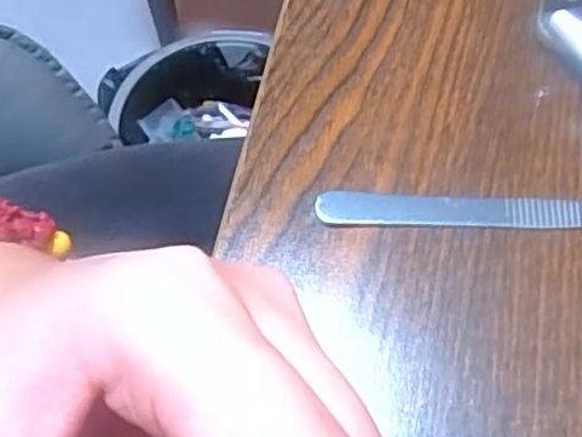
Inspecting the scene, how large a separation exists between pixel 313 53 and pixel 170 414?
170mm

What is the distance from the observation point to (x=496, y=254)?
0.220 metres

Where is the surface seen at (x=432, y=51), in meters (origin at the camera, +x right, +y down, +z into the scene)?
(0.050, -0.058, 0.255)

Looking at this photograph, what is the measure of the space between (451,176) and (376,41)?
5.7 cm

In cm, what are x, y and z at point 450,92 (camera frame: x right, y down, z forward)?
(5.5, -4.2, 24.8)

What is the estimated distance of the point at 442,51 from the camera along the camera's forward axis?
25.5 cm

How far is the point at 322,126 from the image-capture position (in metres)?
0.241

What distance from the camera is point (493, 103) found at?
245 mm

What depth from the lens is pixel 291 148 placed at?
0.237m

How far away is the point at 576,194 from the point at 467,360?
6.7 centimetres

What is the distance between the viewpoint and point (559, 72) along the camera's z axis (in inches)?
9.79

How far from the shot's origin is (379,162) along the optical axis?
23.5cm

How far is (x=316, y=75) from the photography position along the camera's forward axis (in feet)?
0.823

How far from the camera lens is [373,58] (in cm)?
25.3

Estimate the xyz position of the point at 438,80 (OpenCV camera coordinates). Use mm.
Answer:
(51, -47, 250)
